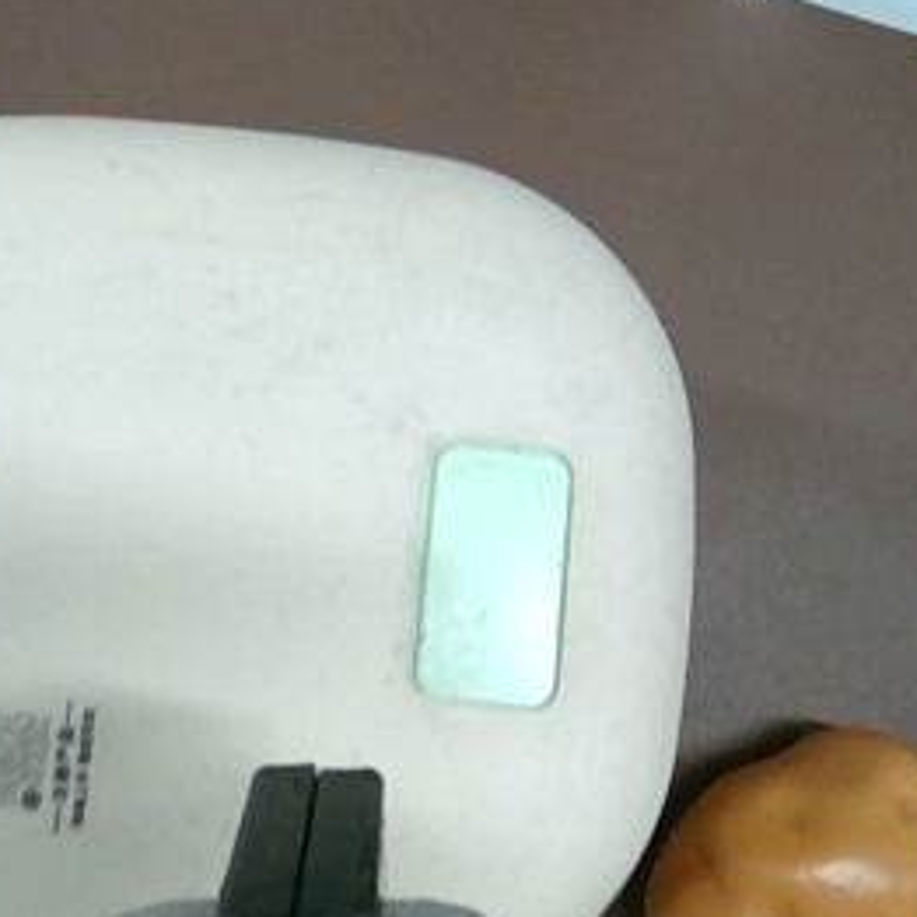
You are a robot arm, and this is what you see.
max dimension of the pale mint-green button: 4 cm.
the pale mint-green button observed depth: 24 cm.
